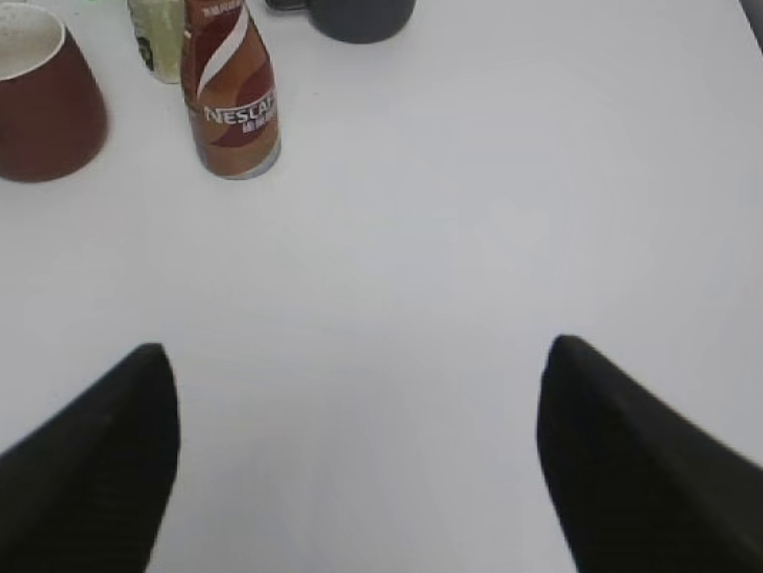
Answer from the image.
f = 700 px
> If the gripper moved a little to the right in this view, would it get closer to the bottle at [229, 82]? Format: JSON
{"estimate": "no"}
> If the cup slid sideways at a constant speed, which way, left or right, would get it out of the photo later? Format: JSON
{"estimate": "right"}
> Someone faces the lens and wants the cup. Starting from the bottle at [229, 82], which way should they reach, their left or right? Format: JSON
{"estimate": "right"}
